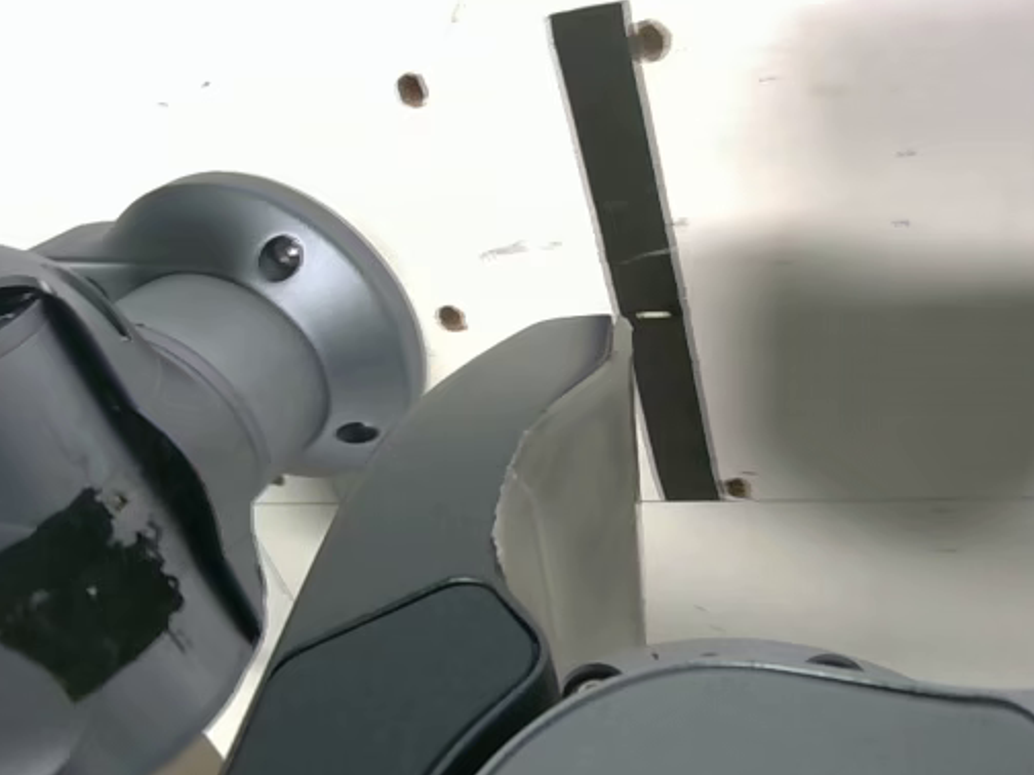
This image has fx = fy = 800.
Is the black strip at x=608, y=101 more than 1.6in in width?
No.
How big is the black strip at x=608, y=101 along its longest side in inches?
5.8in.
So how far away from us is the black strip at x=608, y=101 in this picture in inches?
7.8in.
